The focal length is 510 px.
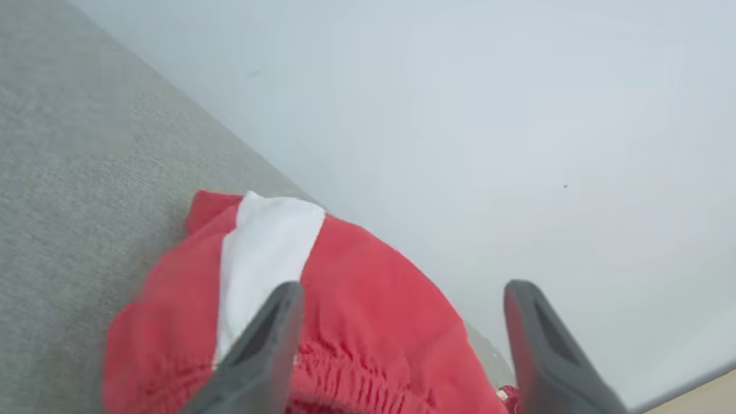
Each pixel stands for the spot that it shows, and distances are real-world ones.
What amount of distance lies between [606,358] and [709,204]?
0.38m

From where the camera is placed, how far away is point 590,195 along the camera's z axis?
71.3cm

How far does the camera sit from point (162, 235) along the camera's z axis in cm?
26.0

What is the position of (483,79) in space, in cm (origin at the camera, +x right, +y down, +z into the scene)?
(13.3, -14.4, 59.4)

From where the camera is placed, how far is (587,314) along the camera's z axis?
34.28 inches

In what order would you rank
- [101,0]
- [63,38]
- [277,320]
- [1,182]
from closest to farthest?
[277,320] → [1,182] → [63,38] → [101,0]

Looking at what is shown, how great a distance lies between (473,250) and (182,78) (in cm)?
44.6

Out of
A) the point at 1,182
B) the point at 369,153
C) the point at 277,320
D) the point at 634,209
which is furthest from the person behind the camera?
the point at 634,209

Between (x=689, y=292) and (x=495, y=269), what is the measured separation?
16.39 inches

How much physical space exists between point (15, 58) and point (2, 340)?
157 mm

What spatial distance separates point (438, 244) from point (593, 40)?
31.9 centimetres

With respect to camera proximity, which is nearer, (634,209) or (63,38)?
(63,38)

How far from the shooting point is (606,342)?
3.069 ft

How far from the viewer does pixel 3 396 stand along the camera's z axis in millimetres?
151

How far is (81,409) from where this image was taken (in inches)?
6.59

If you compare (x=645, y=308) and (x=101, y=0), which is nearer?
(x=101, y=0)

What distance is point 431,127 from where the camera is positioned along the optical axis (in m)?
0.62

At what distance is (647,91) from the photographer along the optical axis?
631 mm

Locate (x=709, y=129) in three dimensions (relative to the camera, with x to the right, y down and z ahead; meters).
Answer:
(0.465, -0.107, 0.670)

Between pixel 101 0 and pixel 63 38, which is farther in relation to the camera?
pixel 101 0

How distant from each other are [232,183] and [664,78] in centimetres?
54.8

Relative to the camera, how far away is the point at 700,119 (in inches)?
25.99

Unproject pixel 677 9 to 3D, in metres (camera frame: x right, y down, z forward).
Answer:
(0.349, -0.223, 0.574)
